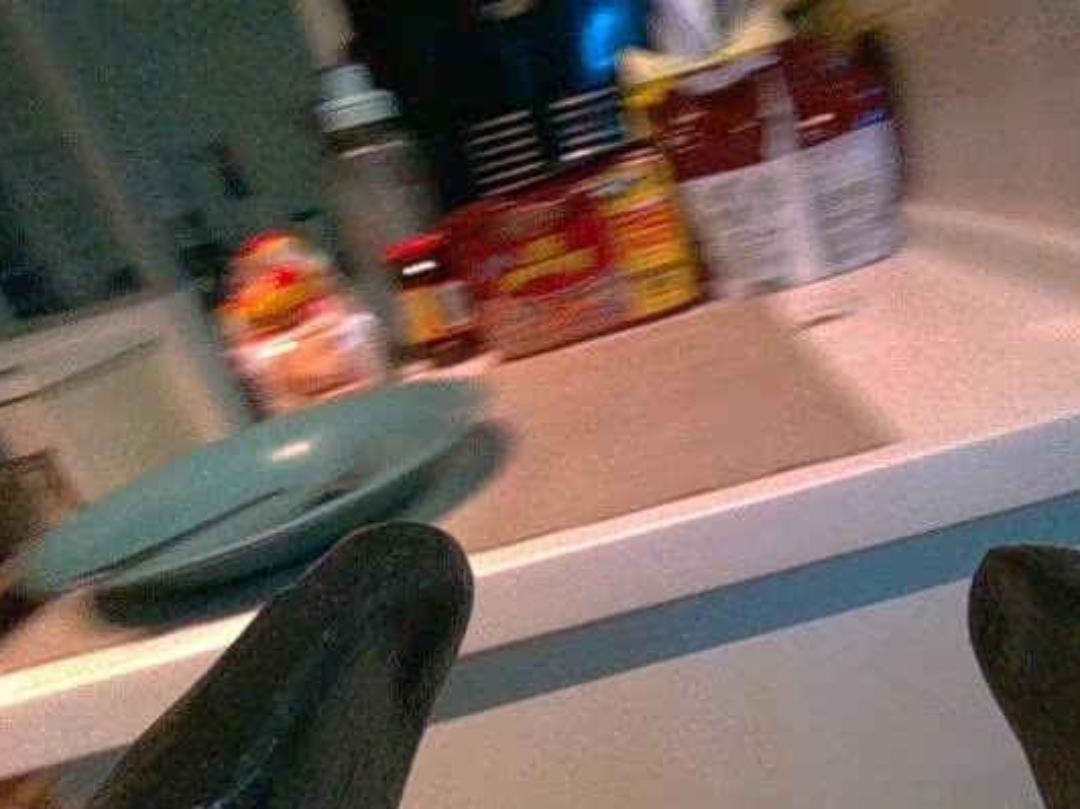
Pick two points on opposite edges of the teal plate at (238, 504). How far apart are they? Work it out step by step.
Actual span ≈ 20.8 cm
Opposite edges: (17, 578), (469, 428)
Apparent span = sqrt((469 - 17)^2 + (578 - 428)^2) = 476 px
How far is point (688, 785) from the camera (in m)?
0.38
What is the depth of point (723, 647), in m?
0.35
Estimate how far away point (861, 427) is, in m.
0.35
